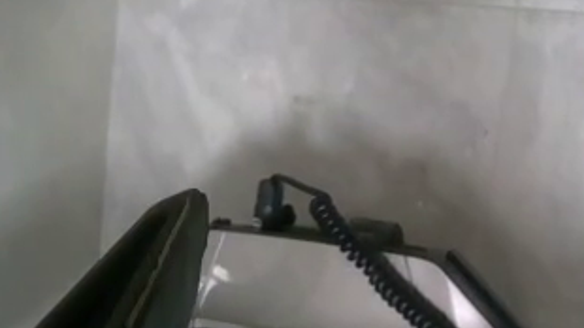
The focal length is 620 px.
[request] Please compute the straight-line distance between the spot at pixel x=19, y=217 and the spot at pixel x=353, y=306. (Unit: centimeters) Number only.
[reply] 53.0
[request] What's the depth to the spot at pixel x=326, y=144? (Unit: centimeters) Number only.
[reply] 82.5
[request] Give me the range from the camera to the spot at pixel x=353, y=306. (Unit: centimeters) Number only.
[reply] 52.8
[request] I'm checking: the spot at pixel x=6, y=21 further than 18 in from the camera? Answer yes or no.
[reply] Yes
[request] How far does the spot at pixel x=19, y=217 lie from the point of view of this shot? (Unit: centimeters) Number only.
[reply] 87.0
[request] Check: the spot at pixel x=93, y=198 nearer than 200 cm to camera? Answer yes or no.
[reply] Yes
